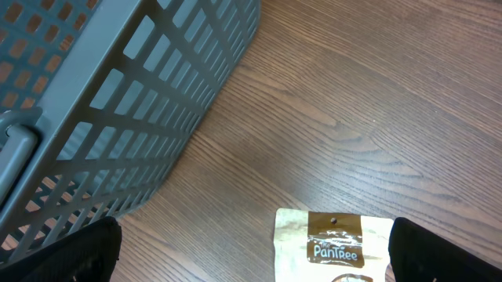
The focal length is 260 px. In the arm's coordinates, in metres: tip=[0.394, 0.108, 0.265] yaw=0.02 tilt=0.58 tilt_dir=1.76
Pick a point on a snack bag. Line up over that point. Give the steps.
Snack bag: at (332, 245)
Spot straight below the gripper: (272, 186)
Error right in the image ~ 0.080 m
Error up in the image ~ -0.077 m
Image right, in the arm's axes = (cos(yaw), sin(yaw)) = (cos(0.02), sin(0.02)) = (1.000, 0.020)
Image up, in the arm's axes = (-sin(yaw), cos(yaw)) = (-0.020, 1.000)
Move = error right * image right + error up * image up = 0.080 * (1.000, 0.020) + (-0.077) * (-0.020, 1.000) = (0.082, -0.075) m
New position = tip + move = (0.394, 0.108) + (0.082, -0.075) = (0.476, 0.033) m
Length of the move = sqrt(0.082**2 + (-0.075)**2) = 0.111 m
Lined up to begin with (within 0.02 m)? 0.111 >= 0.02, so no
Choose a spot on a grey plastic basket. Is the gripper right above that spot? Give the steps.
Grey plastic basket: at (118, 66)
Spot straight below the gripper: (272, 186)
Error right in the image ~ -0.079 m
Error up in the image ~ 0.082 m
Image right, in the arm's axes = (cos(yaw), sin(yaw)) = (cos(0.02), sin(0.02)) = (1.000, 0.020)
Image up, in the arm's axes = (-sin(yaw), cos(yaw)) = (-0.020, 1.000)
Move = error right * image right + error up * image up = -0.079 * (1.000, 0.020) + 0.082 * (-0.020, 1.000) = (-0.081, 0.080) m
New position = tip + move = (0.394, 0.108) + (-0.081, 0.080) = (0.313, 0.188) m
Length of the move = sqrt((-0.081)**2 + 0.080**2) = 0.114 m
Lined up (within 0.02 m)? 0.114 >= 0.02, so no
